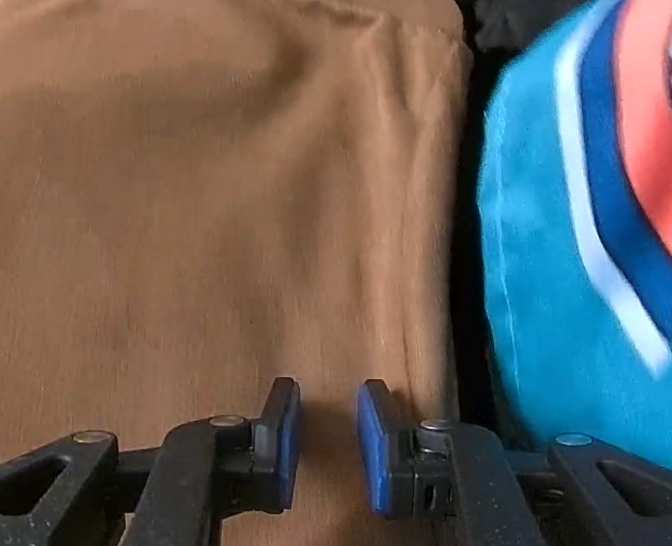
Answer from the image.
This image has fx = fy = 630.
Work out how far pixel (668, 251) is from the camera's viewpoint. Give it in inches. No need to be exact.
Close to 4 in.

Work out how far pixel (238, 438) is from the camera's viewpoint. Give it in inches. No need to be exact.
Close to 4 in.

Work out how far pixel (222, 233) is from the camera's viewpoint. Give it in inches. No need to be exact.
Close to 7 in.

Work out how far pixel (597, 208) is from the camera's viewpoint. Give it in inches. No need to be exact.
Close to 5 in.

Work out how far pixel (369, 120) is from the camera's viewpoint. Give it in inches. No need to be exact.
Close to 8 in.

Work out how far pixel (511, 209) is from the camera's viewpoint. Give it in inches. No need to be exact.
Close to 6 in.

